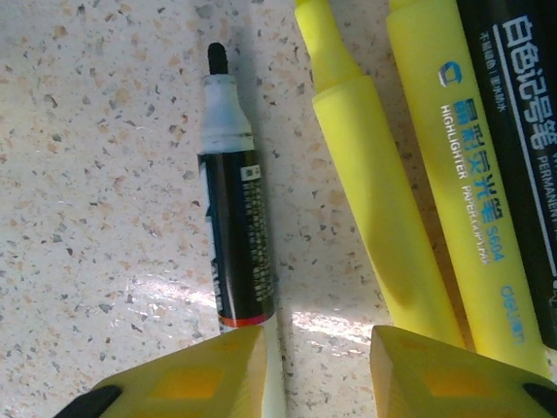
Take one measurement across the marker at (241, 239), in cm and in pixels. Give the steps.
True size ≈ 1.5 cm
Edges: (210, 243), (267, 236)
Apparent size = √((267 - 210)² + (243 - 236)²) = 57 px
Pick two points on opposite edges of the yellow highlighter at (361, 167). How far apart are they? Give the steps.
True size ≈ 1.4 cm
Edges: (339, 175), (398, 154)
Apparent size = √((398 - 339)² + (175 - 154)²) = 63 px
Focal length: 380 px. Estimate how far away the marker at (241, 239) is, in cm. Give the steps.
Distance = focal length · true size / apparent size = 380 · 1.5 / 57 = 10.0 cm
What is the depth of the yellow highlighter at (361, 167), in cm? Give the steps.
Distance = focal length · true size / apparent size = 380 · 1.4 / 63 = 8.4 cm
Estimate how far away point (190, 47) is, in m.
0.10
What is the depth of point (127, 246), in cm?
11.6
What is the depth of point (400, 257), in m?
0.09
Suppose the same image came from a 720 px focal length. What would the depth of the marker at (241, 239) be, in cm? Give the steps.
Distance = focal length · true size / apparent size = 720 · 1.5 / 57 = 18.9 cm
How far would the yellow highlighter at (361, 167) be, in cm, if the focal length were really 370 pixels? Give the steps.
Distance = focal length · true size / apparent size = 370 · 1.4 / 63 = 8.2 cm
